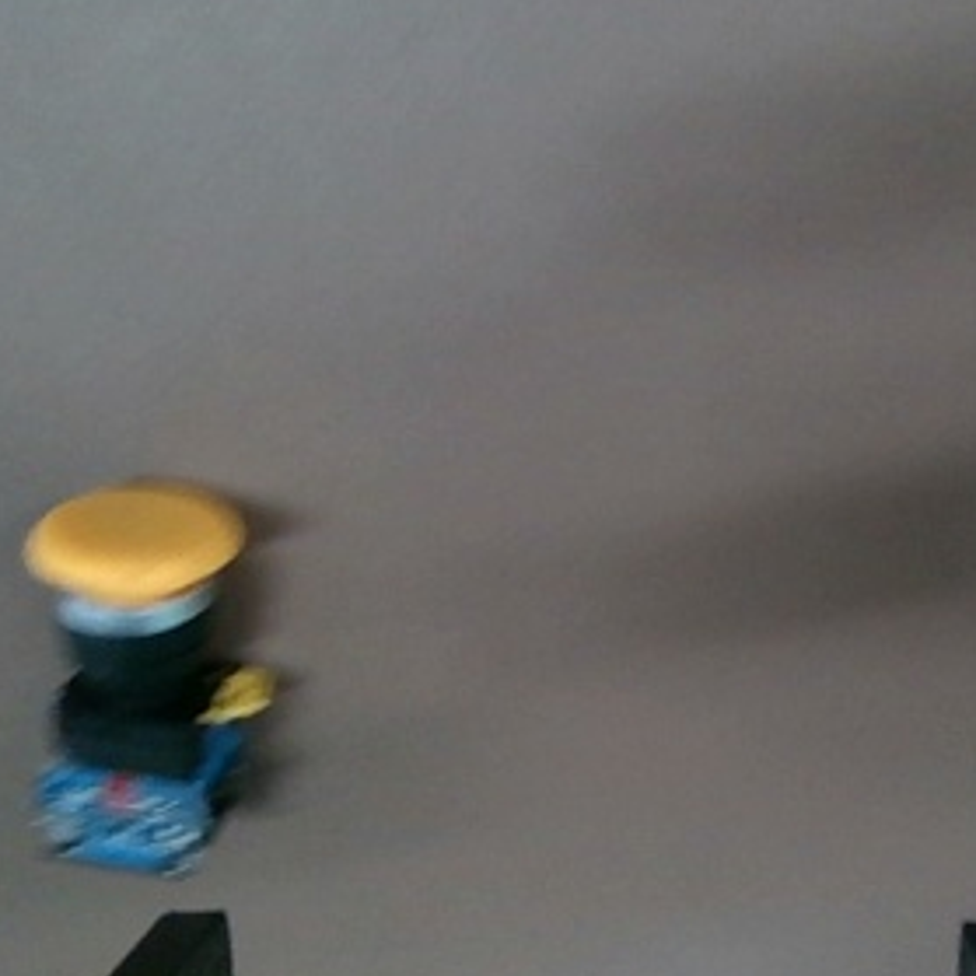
Operator: Estimate the actual length of the yellow button located at (131, 543). Give it in centimetres.
Robot: Around 4 centimeters
Operator: The yellow button located at (131, 543) — depth, in centimetres?
Robot: Around 26 centimeters
